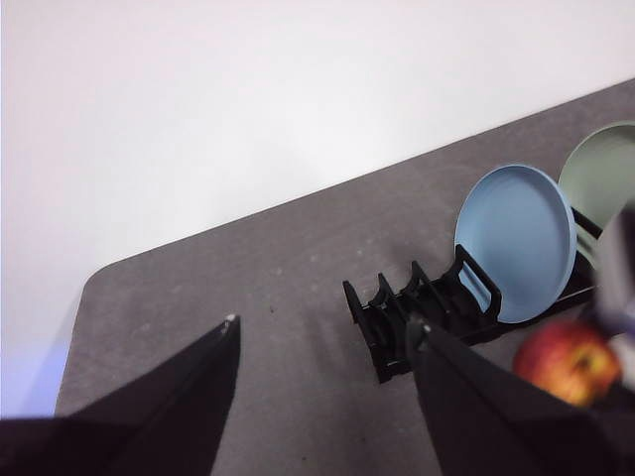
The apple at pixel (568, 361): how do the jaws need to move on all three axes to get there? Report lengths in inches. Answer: 8.1 in right / 6.3 in down / 8.2 in forward
